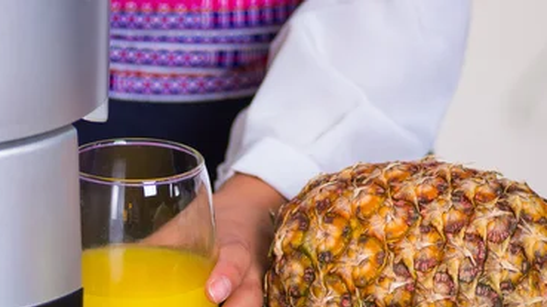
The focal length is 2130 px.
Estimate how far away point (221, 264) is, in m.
1.037
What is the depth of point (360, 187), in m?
1.031
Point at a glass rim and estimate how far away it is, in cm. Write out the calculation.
Location: (147, 144)
Edges: (79, 156), (205, 163)
Size in the image = sqrt((205 - 79)^2 + (163 - 156)^2) = 126 px
Real size ≈ 6.0 cm
Depth = focal length * real size / size in the image = 2130 * 6.0 / 126 = 101.4 cm
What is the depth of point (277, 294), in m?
1.042
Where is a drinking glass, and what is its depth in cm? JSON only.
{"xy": [144, 269], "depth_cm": 99.8}
